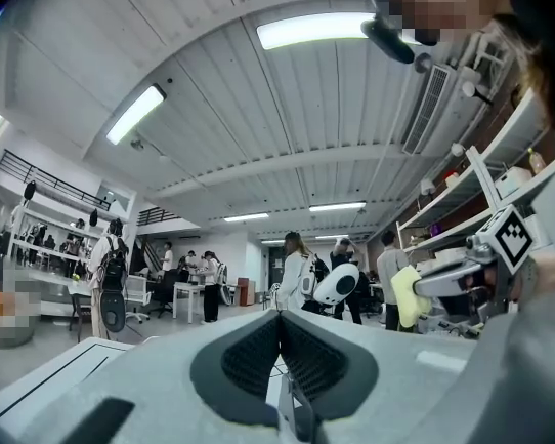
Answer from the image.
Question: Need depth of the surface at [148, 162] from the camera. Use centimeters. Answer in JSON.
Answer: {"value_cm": 235}

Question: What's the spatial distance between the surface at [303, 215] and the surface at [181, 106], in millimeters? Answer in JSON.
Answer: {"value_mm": 3879}

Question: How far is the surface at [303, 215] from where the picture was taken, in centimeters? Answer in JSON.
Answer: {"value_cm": 461}

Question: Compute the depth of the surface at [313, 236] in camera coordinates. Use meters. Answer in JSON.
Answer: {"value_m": 4.92}

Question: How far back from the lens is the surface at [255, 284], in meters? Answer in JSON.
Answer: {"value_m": 4.96}

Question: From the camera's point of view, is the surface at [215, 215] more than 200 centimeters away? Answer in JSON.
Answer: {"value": true}

